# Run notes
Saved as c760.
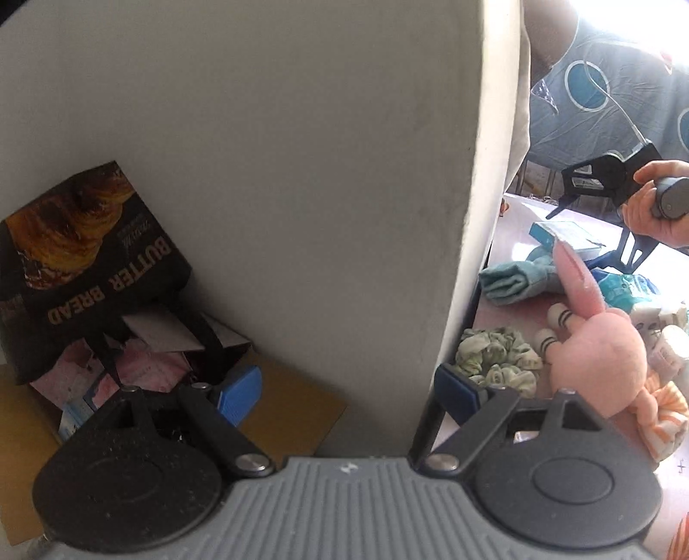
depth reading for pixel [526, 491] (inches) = 1.9
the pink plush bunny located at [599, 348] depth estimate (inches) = 7.9
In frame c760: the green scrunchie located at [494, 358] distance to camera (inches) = 10.2
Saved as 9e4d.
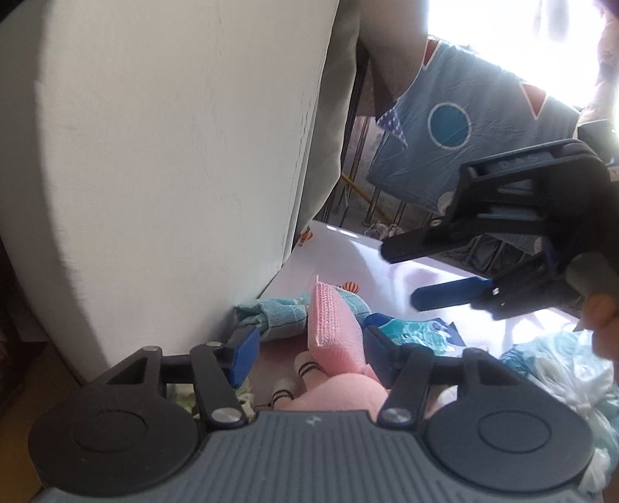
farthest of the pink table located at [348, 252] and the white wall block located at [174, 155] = pink table
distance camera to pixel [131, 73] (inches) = 3.4
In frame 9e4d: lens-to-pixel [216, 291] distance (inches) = 10.1
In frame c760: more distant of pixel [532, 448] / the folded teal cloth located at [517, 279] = folded teal cloth located at [517, 279]
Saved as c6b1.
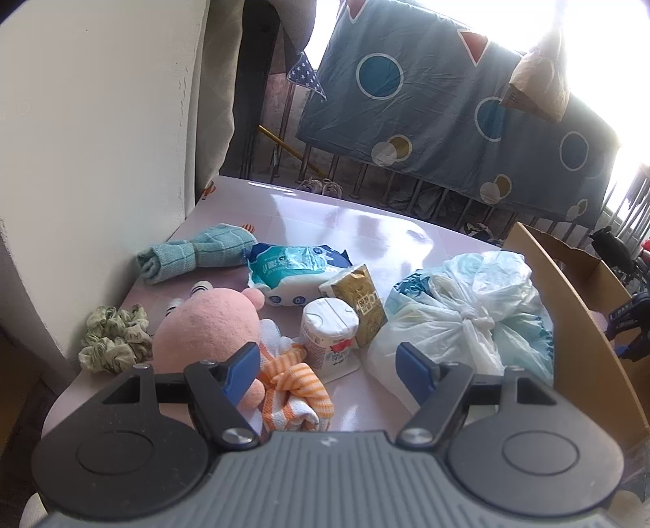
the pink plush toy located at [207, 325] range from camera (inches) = 8.6
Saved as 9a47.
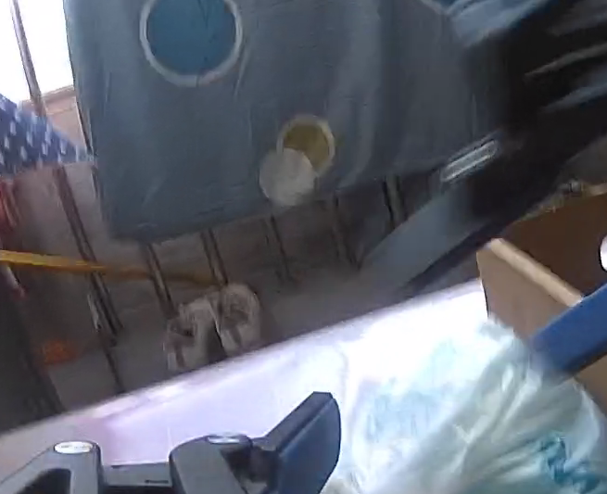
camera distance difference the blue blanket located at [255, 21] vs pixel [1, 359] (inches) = 19.8
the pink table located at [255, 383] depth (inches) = 24.6
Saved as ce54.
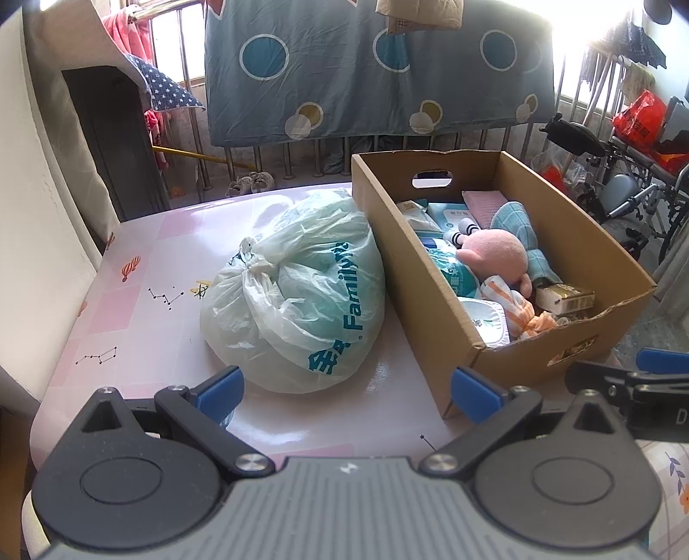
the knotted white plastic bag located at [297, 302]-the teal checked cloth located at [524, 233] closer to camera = knotted white plastic bag
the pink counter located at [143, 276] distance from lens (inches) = 19.0
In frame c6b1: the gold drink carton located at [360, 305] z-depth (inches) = 12.2
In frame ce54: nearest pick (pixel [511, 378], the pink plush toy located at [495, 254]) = pixel [511, 378]
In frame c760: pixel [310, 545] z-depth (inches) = 1.6
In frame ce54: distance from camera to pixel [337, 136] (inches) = 55.9
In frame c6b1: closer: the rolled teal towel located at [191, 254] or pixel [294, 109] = rolled teal towel located at [191, 254]
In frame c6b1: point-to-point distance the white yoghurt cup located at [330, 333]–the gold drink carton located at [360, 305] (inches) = 2.5
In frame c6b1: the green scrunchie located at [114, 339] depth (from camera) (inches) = 9.5
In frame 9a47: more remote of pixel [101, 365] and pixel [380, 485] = pixel [101, 365]
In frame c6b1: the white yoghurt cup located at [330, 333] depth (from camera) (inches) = 10.2
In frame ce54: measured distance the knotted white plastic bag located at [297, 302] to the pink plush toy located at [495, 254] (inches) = 9.9
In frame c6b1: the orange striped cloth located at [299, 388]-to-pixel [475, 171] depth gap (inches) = 43.1
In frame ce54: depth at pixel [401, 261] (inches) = 13.6
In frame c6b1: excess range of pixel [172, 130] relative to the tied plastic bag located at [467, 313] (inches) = 1.7
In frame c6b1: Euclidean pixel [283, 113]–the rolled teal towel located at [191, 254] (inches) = 52.1
